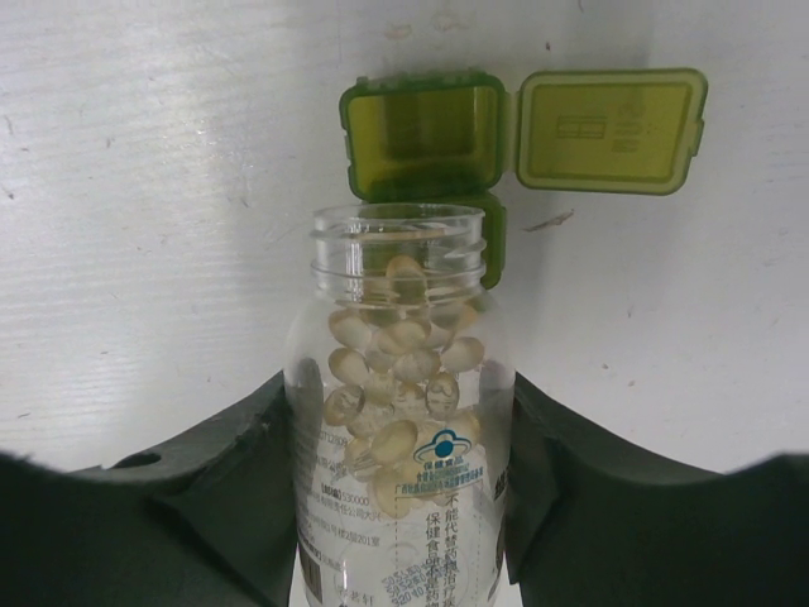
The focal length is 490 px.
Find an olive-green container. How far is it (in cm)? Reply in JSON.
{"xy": [424, 128], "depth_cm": 12.2}
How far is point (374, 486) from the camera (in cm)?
9.5
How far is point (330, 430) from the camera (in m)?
0.097
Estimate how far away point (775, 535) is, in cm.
3.7
